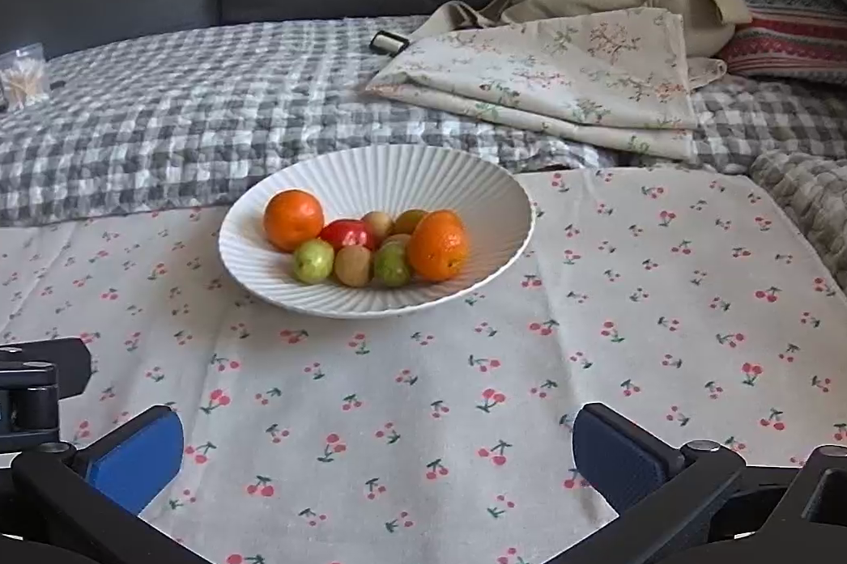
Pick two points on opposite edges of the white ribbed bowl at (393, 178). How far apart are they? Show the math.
True size ≈ 21.2 cm
Opposite edges: (220, 253), (533, 209)
Apparent size = √((533 − 220)² + (253 − 209)²) = 316 px
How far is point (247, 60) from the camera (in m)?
0.733
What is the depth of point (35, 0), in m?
0.941
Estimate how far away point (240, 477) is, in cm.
29.3
